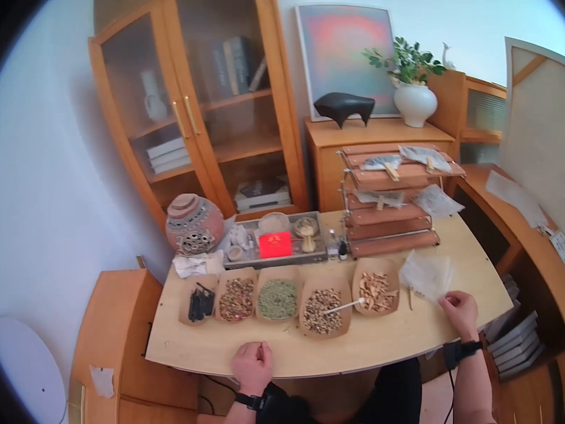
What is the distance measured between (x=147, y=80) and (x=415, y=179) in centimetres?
114.0

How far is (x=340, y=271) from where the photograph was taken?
1.854 feet

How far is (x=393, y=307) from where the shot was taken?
44.2 cm

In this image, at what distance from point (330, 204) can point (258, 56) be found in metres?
0.674

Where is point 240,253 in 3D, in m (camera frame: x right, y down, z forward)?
(-0.130, 0.124, 0.647)

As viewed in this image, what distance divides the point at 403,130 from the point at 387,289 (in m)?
0.691

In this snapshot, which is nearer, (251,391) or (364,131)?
(251,391)

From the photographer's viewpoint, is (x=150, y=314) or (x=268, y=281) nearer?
(x=268, y=281)

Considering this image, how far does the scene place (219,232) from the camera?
0.701 m

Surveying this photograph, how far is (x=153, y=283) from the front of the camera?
823 mm

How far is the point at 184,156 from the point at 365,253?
774 mm

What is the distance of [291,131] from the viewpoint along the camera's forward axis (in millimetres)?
765

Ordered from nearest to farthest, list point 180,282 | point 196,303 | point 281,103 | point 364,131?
point 196,303
point 180,282
point 281,103
point 364,131

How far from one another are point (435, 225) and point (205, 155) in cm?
87.1

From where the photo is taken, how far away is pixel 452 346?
1.008 feet

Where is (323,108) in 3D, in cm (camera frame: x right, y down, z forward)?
(16.1, -42.3, 80.7)

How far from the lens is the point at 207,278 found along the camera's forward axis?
60.3 cm

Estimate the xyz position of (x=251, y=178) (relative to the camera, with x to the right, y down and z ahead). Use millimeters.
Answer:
(-164, -172, 1118)

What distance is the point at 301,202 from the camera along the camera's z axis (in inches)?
37.83

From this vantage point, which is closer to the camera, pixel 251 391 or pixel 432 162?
pixel 251 391

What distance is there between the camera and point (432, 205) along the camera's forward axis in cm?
47.0

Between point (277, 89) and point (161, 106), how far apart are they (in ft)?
1.725

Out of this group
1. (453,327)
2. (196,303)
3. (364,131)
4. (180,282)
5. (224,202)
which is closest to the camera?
(453,327)
